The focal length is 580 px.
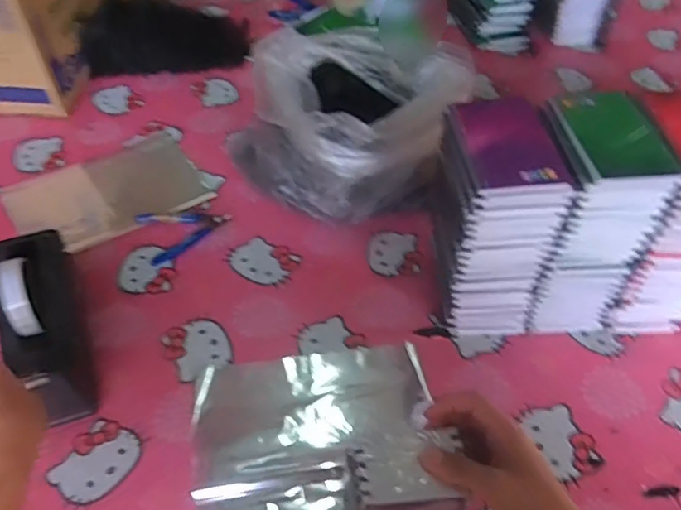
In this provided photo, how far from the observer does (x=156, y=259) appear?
0.76m

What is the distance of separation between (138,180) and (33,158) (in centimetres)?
17.2

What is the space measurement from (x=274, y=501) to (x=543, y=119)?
0.46m

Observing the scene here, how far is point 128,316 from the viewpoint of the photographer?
697mm

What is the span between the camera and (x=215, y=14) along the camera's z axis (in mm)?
1181

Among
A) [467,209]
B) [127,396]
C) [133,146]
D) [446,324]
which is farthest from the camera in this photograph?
[133,146]

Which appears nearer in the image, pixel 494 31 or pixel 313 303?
pixel 313 303

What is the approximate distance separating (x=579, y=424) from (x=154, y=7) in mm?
1044

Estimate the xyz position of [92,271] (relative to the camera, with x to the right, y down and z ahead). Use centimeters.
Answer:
(-32.1, 2.1, 74.8)

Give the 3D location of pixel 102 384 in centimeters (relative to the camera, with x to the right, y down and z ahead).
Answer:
(-26.0, 14.2, 63.3)

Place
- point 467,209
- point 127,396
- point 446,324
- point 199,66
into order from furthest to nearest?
point 199,66 > point 446,324 > point 127,396 > point 467,209

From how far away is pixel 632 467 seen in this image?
0.59m

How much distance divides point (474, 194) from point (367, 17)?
2.358 ft

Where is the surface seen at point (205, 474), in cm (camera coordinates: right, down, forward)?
(-13.4, 21.8, 57.4)

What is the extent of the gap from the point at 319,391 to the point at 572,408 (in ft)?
0.93

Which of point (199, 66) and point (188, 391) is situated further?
point (199, 66)

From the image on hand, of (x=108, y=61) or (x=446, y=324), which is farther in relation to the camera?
(x=108, y=61)

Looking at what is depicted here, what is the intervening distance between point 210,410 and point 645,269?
483 millimetres

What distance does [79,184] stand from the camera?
86.7 cm

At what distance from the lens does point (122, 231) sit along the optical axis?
810mm

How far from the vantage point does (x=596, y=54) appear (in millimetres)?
1122

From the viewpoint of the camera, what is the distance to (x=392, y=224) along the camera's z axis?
0.80 meters

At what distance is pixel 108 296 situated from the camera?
2.360 feet
